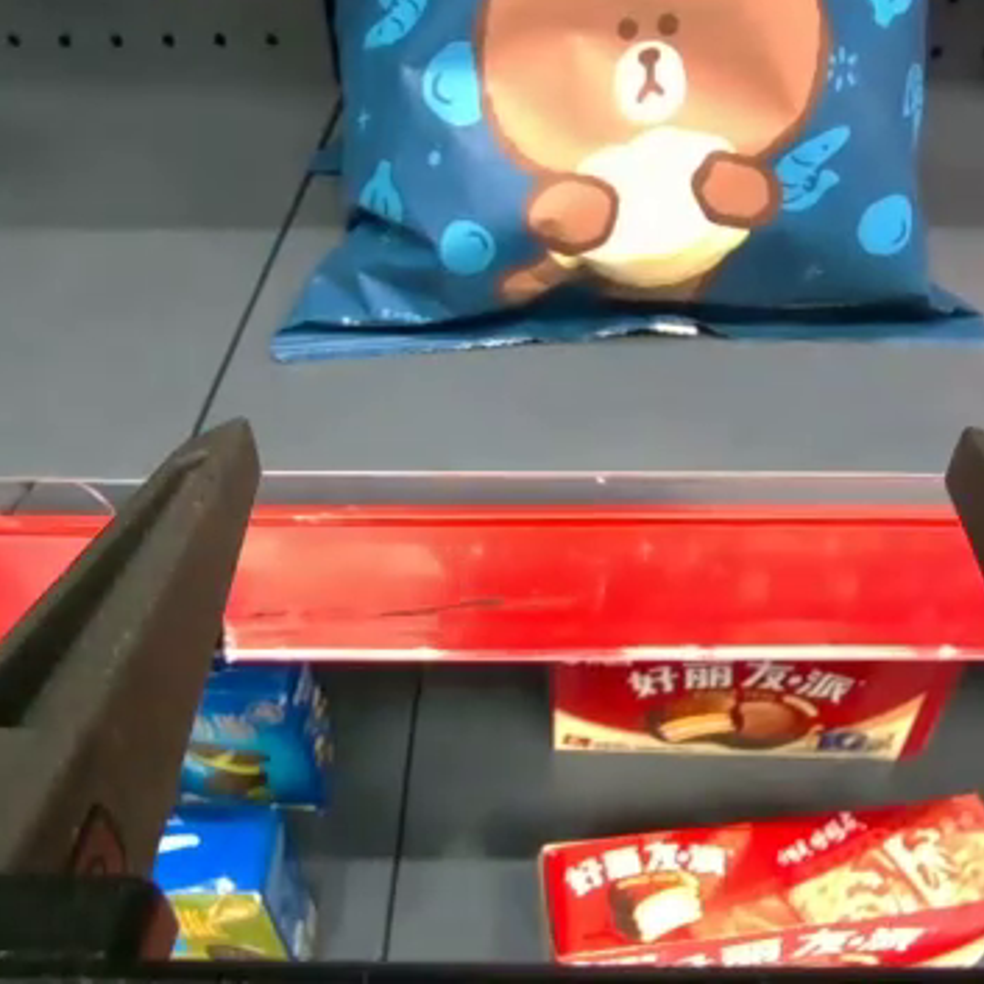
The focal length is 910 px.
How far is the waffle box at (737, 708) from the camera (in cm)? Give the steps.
Real size ≈ 24.4 cm
Edges: (555, 706), (940, 712)
Apparent size = √((940 − 555)² + (712 − 706)²) = 385 px
Distance = focal length × real size ÷ apparent size = 910 × 24.4 ÷ 385 = 57.7 cm
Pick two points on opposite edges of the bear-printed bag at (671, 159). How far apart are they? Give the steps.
Real size ≈ 15.9 cm
Edges: (344, 169), (915, 152)
Apparent size = √((915 − 344)² + (169 − 152)²) = 571 px
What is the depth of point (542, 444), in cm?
23.8
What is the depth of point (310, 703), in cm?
56.8
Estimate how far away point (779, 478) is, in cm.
22.7
